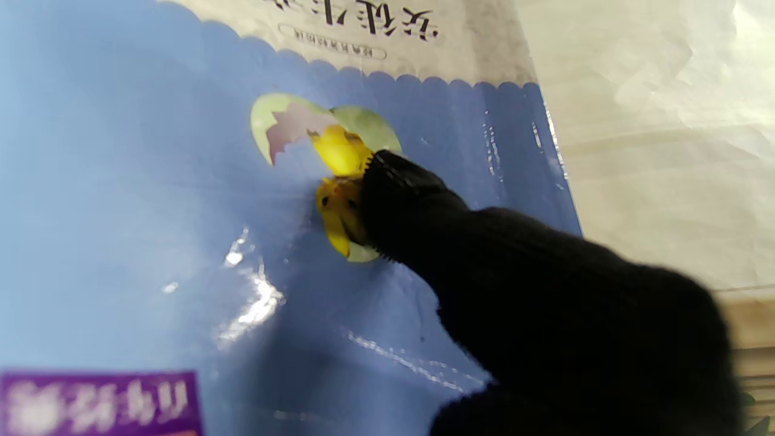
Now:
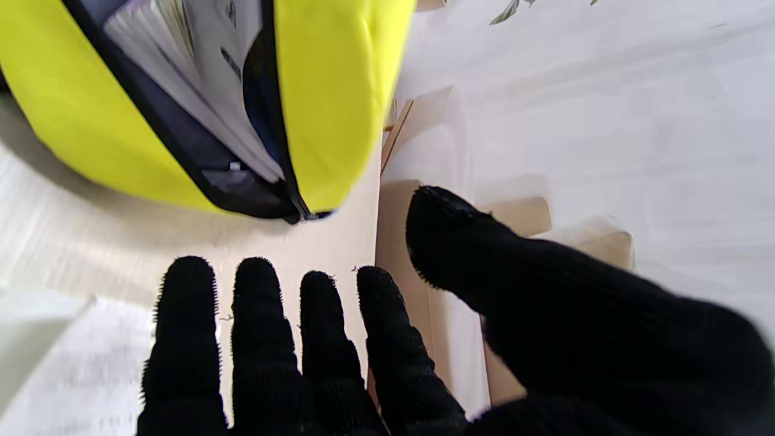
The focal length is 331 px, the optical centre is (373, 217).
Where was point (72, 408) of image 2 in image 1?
out of view
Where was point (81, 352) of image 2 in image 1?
out of view
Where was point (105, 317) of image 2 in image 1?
out of view
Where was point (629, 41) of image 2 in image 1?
out of view
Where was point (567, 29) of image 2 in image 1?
out of view
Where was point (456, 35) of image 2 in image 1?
out of view
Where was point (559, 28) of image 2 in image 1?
out of view
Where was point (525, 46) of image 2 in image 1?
out of view
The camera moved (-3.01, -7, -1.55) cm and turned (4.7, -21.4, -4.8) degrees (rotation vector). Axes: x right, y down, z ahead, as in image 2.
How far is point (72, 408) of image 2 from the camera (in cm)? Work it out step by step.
Same point in image 1: out of view, so can't triangulate
Estimated depth ≈ 16.8 cm
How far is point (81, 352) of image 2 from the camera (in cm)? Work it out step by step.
Same point in image 1: out of view, so can't triangulate
Estimated depth ≈ 17.2 cm
